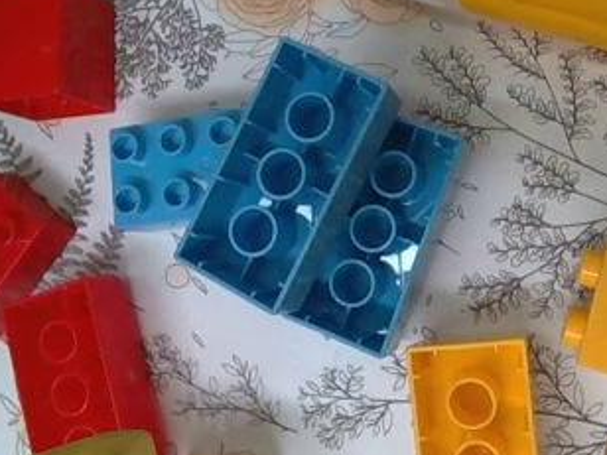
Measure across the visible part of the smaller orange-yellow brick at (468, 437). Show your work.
True span ~ 3.0 cm
Opposite edges: (417, 443), (533, 431)
Span in the image = sqrt((533 - 417)**2 + (443 - 431)**2) = 117 px
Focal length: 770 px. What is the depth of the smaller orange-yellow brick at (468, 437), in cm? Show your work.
Depth = focal length * true span / span in the image = 770 * 3.0 / 117 = 19.7 cm
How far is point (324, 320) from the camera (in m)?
0.215
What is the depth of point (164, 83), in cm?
25.7
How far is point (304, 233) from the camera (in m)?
0.201
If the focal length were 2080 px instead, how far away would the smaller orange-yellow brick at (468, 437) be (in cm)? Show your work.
Depth = focal length * true span / span in the image = 2080 * 3.0 / 117 = 53.3 cm
